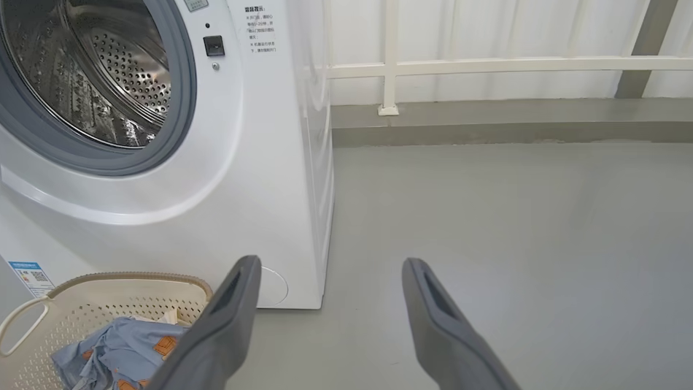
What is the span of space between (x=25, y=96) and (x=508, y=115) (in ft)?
4.171

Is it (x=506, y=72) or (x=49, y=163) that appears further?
(x=506, y=72)

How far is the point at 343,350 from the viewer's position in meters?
0.568

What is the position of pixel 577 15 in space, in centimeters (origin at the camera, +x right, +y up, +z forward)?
(68.5, 53.2, 112.0)

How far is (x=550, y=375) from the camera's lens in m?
0.525

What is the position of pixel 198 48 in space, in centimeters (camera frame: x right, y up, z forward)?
(-16.8, 16.6, 40.3)

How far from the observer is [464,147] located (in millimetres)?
1218

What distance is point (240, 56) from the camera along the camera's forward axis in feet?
1.314

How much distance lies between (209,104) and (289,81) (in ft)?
0.363

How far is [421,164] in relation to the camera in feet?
3.668

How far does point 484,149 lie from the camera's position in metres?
1.201

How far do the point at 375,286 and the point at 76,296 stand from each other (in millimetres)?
508

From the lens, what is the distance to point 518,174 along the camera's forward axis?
3.442ft

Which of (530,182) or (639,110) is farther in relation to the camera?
(639,110)

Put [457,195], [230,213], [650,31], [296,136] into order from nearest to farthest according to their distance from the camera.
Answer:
[296,136]
[230,213]
[457,195]
[650,31]

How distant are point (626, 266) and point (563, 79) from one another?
847 millimetres

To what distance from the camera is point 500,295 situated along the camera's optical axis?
0.659 meters

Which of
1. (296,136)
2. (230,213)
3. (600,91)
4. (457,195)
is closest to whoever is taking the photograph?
(296,136)

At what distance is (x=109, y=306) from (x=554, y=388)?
2.275 ft

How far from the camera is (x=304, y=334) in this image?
0.595 meters

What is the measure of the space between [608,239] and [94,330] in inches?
39.87

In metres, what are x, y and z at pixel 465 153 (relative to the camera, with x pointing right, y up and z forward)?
(0.375, 0.130, 1.178)

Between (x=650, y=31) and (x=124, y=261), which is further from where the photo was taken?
(x=650, y=31)
